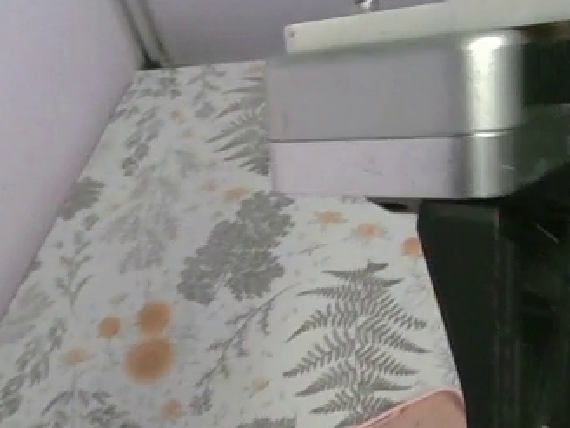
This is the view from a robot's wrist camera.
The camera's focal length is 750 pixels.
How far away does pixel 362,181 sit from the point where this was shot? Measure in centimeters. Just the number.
12.2
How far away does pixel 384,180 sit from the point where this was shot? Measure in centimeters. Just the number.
12.0
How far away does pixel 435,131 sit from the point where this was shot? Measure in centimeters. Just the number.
11.4
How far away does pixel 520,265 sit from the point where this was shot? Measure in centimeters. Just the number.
17.6
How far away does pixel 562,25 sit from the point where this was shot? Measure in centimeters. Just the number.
11.0
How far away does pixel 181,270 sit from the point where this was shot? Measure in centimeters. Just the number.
62.8
